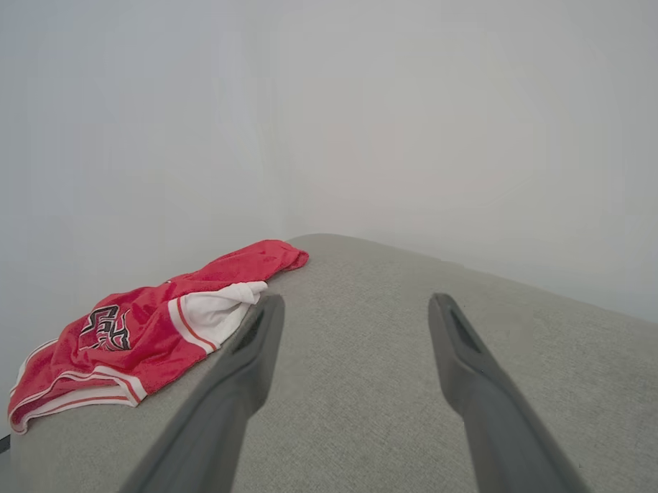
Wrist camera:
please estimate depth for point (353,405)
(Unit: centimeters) 29.7 cm
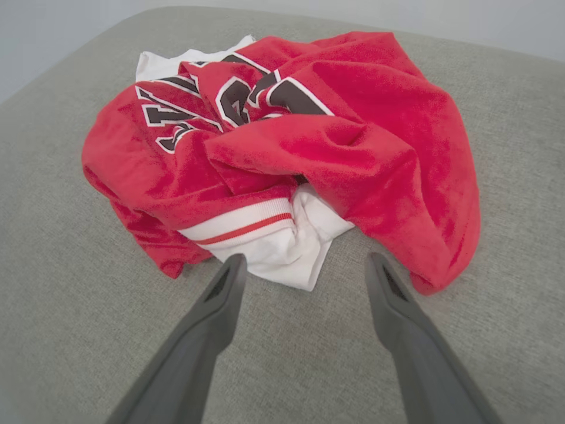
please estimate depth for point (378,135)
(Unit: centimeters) 16.1 cm
